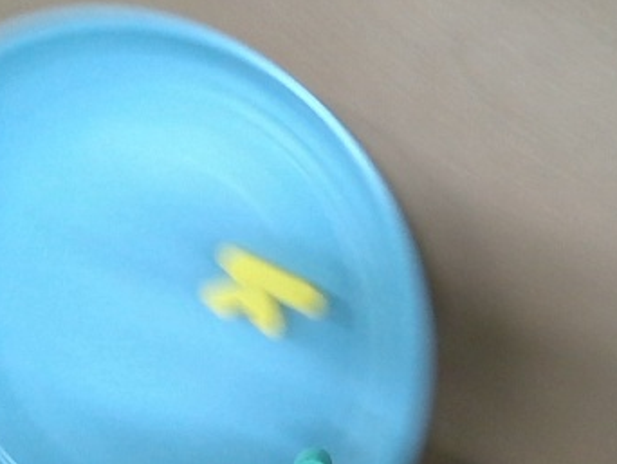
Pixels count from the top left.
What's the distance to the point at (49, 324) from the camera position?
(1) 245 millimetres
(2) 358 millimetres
1
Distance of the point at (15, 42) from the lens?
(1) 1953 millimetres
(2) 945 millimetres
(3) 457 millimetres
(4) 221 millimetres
4
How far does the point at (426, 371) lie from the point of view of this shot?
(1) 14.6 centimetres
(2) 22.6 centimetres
2
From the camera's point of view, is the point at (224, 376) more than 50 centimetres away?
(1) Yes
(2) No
2
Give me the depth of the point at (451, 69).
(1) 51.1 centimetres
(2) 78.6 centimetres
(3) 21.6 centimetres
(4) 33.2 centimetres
3
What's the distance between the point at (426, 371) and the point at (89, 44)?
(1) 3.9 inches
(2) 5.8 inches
2
